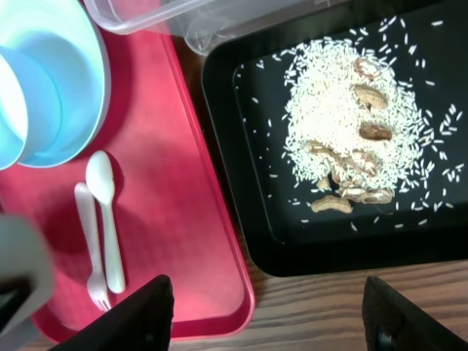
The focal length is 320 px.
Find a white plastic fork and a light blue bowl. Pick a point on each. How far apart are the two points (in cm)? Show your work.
White plastic fork: at (85, 200), depth ≈ 32.8 cm
Light blue bowl: at (9, 101), depth ≈ 32.3 cm
Difference across the image ≈ 12.8 cm
Depth difference = 32.8 − 32.3 = 0.5 cm
Total distance = √(difference across the image² + depth difference²) = √(12.8² + 0.5²) = 12.8 cm
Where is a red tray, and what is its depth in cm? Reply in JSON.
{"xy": [177, 242], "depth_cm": 31.8}
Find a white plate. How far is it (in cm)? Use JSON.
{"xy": [46, 27], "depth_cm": 29.1}
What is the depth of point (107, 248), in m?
0.34
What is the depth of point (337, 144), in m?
0.25
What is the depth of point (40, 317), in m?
0.39
